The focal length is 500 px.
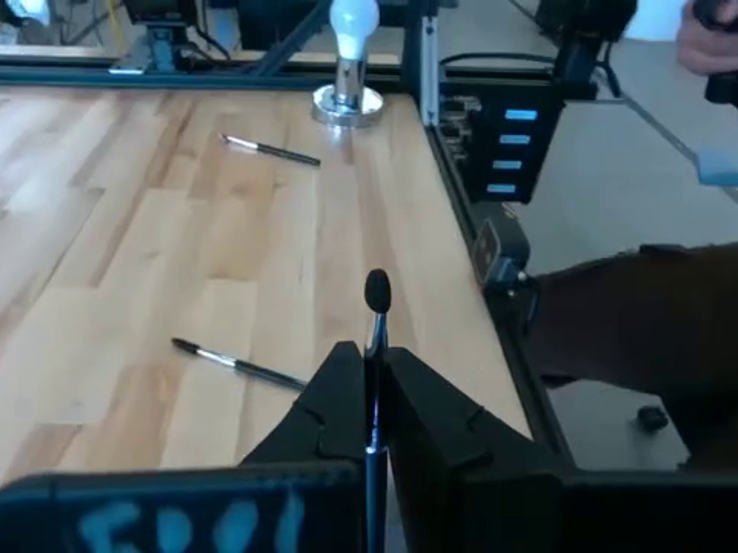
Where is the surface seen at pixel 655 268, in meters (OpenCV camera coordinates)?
(0.407, -0.012, 0.736)

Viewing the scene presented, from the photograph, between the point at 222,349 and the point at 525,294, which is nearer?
the point at 222,349

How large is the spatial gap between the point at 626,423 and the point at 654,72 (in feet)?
9.302

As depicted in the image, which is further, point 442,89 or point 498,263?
point 442,89

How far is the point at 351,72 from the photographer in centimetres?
62.9

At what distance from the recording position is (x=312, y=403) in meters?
0.076

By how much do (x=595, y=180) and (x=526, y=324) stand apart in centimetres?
206.1

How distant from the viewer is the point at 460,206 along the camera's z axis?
509mm

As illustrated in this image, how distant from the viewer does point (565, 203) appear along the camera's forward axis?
2.050m

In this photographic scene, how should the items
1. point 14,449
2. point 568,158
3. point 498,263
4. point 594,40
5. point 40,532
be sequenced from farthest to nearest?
point 568,158, point 594,40, point 498,263, point 14,449, point 40,532

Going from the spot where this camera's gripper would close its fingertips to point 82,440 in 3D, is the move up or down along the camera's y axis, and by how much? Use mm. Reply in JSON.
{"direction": "down", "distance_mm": 79}

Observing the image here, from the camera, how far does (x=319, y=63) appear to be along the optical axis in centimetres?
76.5

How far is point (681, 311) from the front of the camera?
0.691 m

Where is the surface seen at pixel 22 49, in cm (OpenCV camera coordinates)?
(-58.1, -38.1, 78.9)

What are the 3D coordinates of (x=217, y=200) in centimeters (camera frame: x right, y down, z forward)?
(-15.5, -7.7, 49.8)

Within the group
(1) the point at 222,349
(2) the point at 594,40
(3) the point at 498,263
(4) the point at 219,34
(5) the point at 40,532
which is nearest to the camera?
(5) the point at 40,532

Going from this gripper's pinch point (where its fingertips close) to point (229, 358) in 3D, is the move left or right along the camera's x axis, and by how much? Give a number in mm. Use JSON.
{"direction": "left", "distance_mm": 99}

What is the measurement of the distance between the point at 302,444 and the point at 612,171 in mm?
2522

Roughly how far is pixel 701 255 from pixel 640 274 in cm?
7.9

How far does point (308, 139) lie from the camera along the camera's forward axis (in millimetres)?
611

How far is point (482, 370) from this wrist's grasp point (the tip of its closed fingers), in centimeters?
25.3

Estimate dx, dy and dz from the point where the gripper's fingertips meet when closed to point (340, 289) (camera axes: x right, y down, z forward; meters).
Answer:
(-0.026, -0.009, 0.295)

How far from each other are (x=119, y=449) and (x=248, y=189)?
30.4cm

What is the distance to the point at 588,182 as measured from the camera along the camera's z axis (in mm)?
2191

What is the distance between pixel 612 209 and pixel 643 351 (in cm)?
148.9

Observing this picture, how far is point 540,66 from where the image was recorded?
2.628ft
